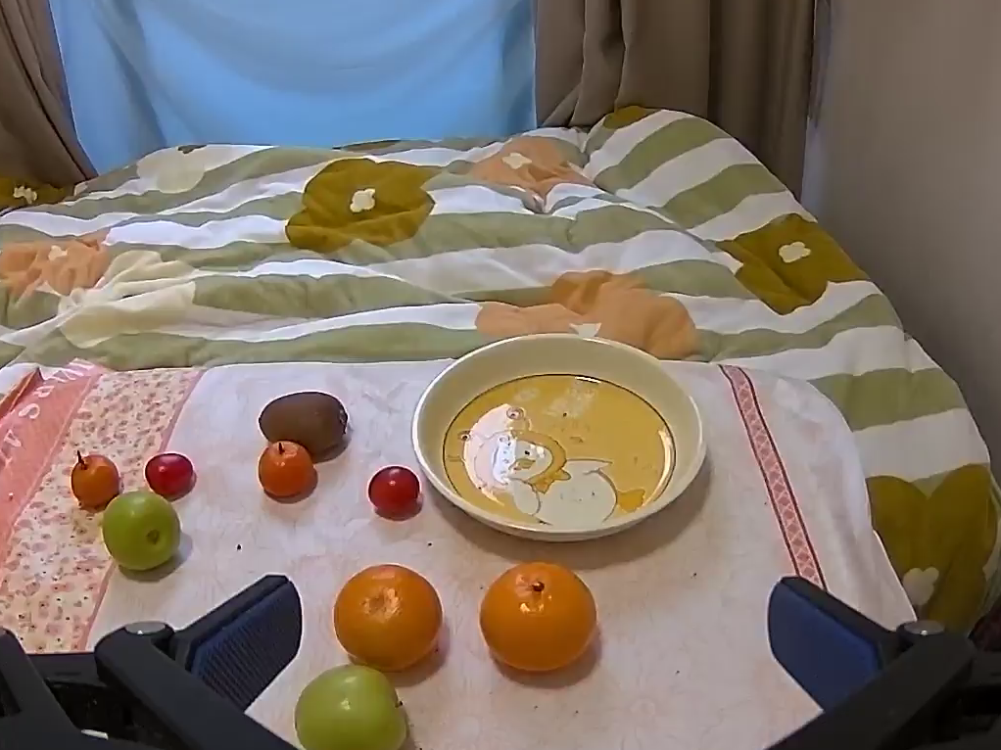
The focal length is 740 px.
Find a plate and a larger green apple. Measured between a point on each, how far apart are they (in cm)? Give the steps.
Plate: pixel (555, 438), depth ≈ 52.7 cm
Larger green apple: pixel (349, 721), depth ≈ 32.2 cm
Difference in the image plane ≈ 16.7 cm
Depth difference = 52.7 - 32.2 = 20.5 cm
Total distance = sqrt(difference in the image plane^2 + depth difference^2) = sqrt(16.7^2 + 20.5^2) = 26.4 cm
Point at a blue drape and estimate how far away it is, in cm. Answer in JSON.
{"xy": [349, 18], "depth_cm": 146.0}
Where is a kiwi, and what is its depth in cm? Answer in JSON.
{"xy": [310, 420], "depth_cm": 50.6}
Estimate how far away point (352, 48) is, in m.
1.501
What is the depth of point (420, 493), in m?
0.493
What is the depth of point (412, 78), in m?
1.567
